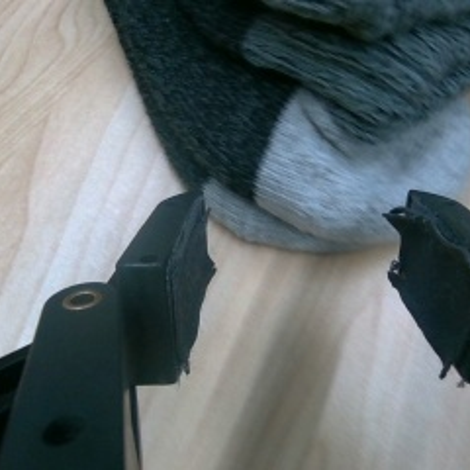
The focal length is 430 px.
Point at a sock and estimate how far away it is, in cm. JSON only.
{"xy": [245, 130], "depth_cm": 13.2}
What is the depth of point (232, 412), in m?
0.121
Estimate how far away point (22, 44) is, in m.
0.171
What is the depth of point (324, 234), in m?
0.129
